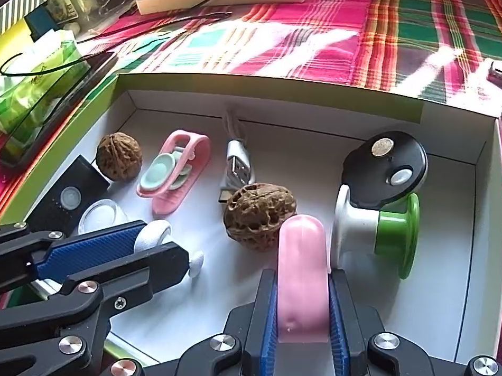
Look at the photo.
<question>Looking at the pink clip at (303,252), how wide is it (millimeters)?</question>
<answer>Around 17 millimeters, I'd say.</answer>
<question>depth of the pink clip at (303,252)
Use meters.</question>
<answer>The pink clip at (303,252) sits about 0.12 meters away.</answer>
